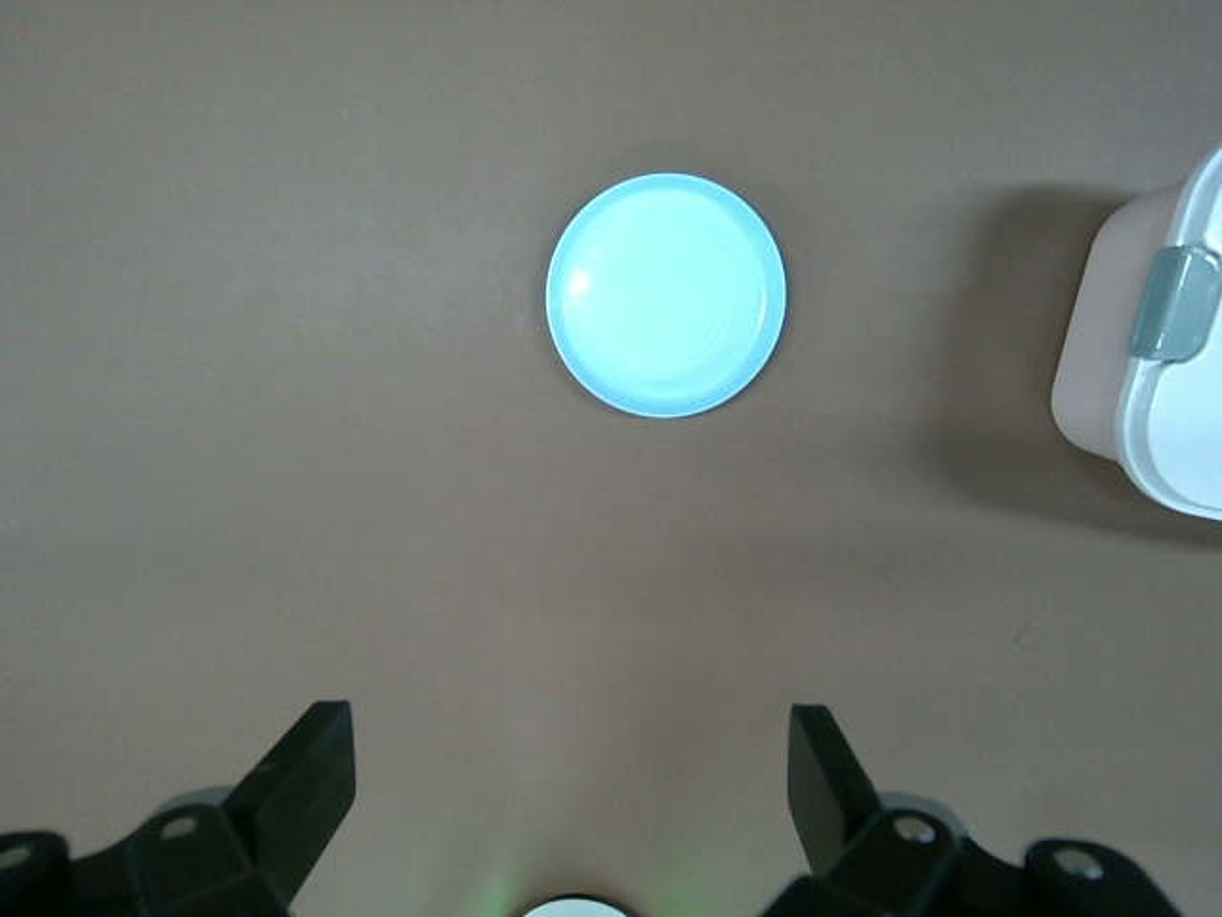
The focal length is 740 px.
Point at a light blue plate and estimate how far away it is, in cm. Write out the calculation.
Pixel: (669, 272)
Opposite edges: (666, 174), (666, 417)
Apparent size = 417 - 174 = 243 px
Actual size ≈ 18.5 cm
Depth = focal length · actual size / apparent size = 740 · 18.5 / 243 = 56.3 cm
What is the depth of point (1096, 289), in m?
0.529
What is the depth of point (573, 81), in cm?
56.6
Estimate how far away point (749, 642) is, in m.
0.637
